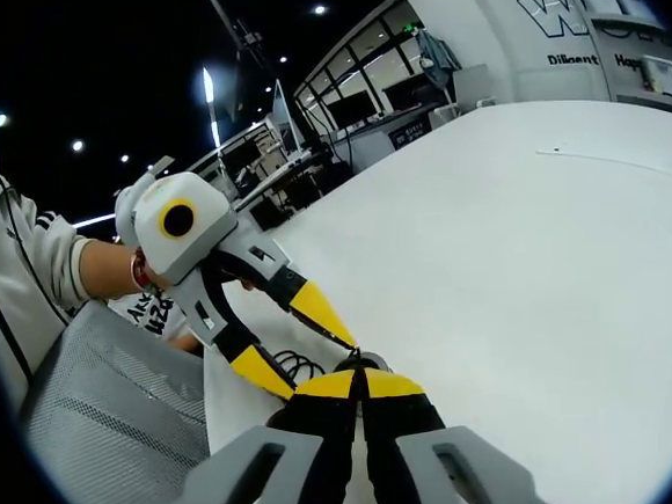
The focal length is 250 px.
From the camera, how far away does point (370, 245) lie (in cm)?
30.5

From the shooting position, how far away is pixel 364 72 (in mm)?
3351

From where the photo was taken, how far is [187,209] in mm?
144

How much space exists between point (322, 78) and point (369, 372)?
210.89 inches

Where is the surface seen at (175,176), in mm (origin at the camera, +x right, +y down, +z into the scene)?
(-115, -53, 142)

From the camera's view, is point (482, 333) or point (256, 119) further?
point (256, 119)

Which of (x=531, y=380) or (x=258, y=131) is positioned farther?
(x=258, y=131)

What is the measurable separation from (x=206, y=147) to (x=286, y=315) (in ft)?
18.730

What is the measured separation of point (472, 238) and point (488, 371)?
0.139 metres

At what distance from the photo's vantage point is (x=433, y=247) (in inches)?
9.22

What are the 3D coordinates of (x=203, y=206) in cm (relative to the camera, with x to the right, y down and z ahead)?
(-9.5, -3.2, 15.5)

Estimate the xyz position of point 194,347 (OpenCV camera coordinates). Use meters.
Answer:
(-0.507, 0.331, 0.717)

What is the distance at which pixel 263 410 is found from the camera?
169 millimetres

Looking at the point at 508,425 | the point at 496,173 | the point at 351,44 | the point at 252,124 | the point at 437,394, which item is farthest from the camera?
the point at 252,124

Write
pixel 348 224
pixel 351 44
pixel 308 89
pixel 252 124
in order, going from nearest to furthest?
pixel 348 224, pixel 351 44, pixel 308 89, pixel 252 124

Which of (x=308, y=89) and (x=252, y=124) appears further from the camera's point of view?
(x=252, y=124)

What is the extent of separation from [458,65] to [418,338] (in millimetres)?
2484

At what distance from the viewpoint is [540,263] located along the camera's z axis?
0.466 feet

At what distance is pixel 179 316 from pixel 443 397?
3.161 ft

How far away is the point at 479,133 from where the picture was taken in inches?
18.82

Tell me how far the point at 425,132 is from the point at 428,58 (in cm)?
75.5

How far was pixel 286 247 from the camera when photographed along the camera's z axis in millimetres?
460

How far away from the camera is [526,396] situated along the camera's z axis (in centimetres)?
8.3
